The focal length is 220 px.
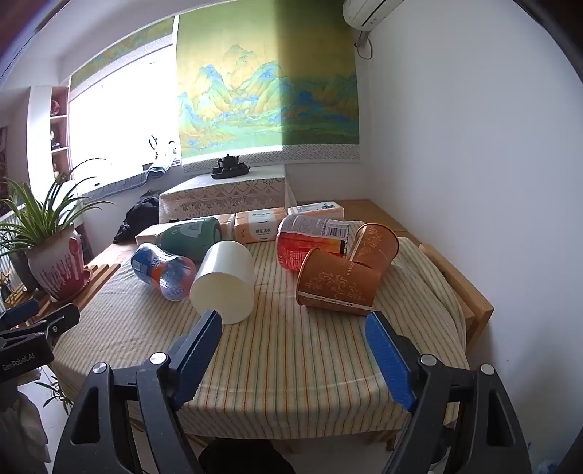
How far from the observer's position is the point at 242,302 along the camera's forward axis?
240 mm

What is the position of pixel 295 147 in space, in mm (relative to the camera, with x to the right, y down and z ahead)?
(20, -811, 1598)

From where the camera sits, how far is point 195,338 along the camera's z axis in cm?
8.2

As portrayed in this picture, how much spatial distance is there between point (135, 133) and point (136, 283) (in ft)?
6.603

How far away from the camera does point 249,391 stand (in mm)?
173

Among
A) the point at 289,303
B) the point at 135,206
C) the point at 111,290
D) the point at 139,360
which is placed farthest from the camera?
the point at 135,206

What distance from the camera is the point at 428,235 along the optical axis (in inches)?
40.14

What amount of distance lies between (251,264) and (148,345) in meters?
0.168

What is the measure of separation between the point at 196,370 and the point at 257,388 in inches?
5.08

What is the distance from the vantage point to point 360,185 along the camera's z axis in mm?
1748

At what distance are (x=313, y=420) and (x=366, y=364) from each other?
7.4 centimetres

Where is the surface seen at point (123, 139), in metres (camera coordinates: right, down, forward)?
(-1.641, -1.098, 1.502)

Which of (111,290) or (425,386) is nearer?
(425,386)

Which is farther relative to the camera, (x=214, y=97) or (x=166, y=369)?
(x=214, y=97)

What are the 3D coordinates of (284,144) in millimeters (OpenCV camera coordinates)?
(-66, -834, 1585)

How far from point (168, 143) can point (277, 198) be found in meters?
1.296

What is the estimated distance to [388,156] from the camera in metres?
1.341

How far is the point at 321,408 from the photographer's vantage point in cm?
15.7

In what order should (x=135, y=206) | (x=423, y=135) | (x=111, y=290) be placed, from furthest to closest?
(x=135, y=206) > (x=423, y=135) > (x=111, y=290)

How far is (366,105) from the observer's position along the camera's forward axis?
1.435 metres

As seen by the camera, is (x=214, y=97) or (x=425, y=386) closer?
(x=425, y=386)

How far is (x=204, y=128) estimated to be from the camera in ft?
4.845

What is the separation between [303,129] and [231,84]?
2.257 feet
